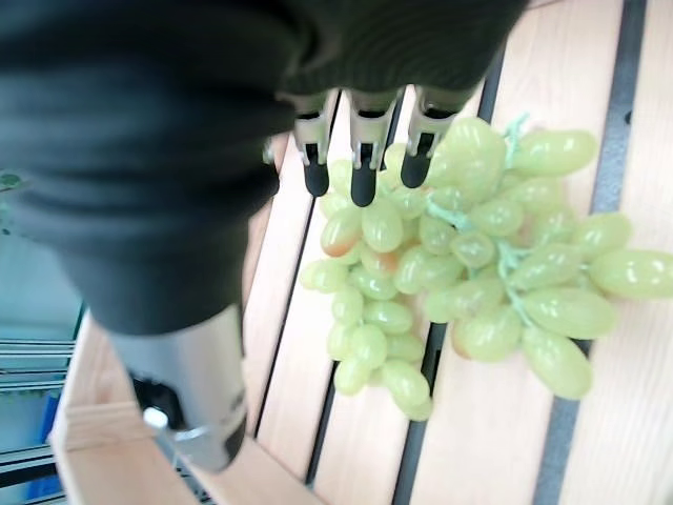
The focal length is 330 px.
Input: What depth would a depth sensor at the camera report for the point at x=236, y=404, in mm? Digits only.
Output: 82
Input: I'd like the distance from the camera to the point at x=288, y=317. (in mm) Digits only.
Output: 283
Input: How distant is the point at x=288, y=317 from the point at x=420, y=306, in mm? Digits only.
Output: 119
